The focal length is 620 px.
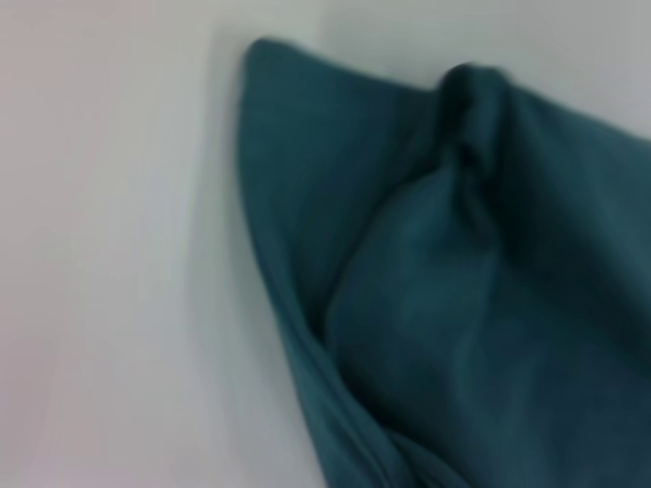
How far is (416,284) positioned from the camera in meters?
0.235

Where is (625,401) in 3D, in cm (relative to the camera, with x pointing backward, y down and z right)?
(-26.4, 6.5, 12.9)

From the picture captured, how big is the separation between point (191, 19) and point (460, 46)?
0.389 feet

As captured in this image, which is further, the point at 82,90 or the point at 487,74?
the point at 487,74

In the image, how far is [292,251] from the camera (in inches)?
8.77

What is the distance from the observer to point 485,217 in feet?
0.845

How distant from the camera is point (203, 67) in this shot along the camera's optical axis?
219 mm

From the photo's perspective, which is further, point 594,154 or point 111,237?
point 594,154

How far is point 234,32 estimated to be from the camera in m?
0.226

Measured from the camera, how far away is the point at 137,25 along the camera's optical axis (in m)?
0.211

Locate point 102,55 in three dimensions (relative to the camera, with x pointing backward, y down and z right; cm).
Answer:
(-20.4, -6.3, -7.1)

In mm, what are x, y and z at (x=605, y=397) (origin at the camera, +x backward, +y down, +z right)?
(-262, 63, 120)

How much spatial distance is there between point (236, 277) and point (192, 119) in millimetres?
56

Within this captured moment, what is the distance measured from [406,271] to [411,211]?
0.024 metres

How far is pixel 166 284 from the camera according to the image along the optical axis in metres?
0.200

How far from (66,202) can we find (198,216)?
41 mm

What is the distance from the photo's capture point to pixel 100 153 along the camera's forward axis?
0.198 meters

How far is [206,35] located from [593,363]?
204 millimetres

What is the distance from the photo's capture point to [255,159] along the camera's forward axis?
22.3 centimetres

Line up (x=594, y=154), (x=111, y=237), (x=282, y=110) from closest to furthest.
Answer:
(x=111, y=237) < (x=282, y=110) < (x=594, y=154)

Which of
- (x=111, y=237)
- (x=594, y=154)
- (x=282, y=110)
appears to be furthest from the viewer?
(x=594, y=154)

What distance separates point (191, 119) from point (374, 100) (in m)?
0.077
